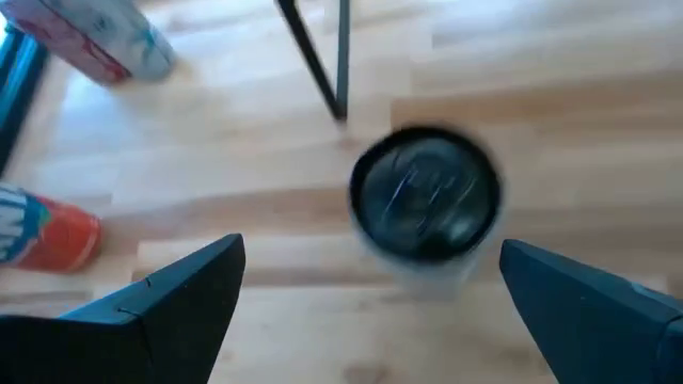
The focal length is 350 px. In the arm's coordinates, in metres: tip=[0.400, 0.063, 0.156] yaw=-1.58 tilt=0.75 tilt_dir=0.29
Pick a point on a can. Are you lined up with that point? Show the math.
Can: at (50, 233)
Going straight down, the gripper lands at: (388, 256)
Offset right in the picture ~ -0.305 m
Offset up in the picture ~ 0.047 m
Picture right, in the arm's axes = (cos(yaw), sin(yaw)) = (cos(-1.58), sin(-1.58)) = (-0.009, -1.000)
Picture up, in the arm's axes = (-sin(yaw), cos(yaw)) = (1.000, -0.009)
Move = offset right * picture right + offset up * picture up = -0.305 * (-0.009, -1.000) + 0.047 * (1.000, -0.009) = (0.050, 0.305) m
Goal = tip + move = (0.400, 0.063) + (0.050, 0.305) = (0.450, 0.368) m
Distance to move = sqrt(0.050**2 + 0.305**2) = 0.309 m
Lined up (within 0.02 m)? 0.309 >= 0.02, so no
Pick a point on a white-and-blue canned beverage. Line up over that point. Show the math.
White-and-blue canned beverage: at (108, 20)
Going straight down, the gripper lands at: (388, 256)
Offset right in the picture ~ -0.278 m
Offset up in the picture ~ 0.252 m
Picture right, in the arm's axes = (cos(yaw), sin(yaw)) = (cos(-1.58), sin(-1.58)) = (-0.009, -1.000)
Picture up, in the arm's axes = (-sin(yaw), cos(yaw)) = (1.000, -0.009)
Move = offset right * picture right + offset up * picture up = -0.278 * (-0.009, -1.000) + 0.252 * (1.000, -0.009) = (0.255, 0.276) m
Goal = tip + move = (0.400, 0.063) + (0.255, 0.276) = (0.655, 0.339) m
Distance to move = sqrt(0.255**2 + 0.276**2) = 0.376 m
Already lined up (within 0.02 m)? 0.376 >= 0.02, so no
